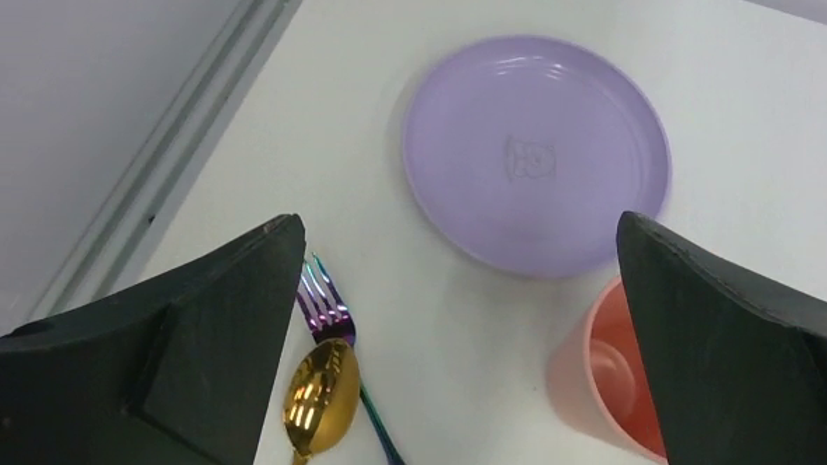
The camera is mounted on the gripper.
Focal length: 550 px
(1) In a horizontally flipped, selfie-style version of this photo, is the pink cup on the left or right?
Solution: left
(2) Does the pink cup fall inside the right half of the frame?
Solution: yes
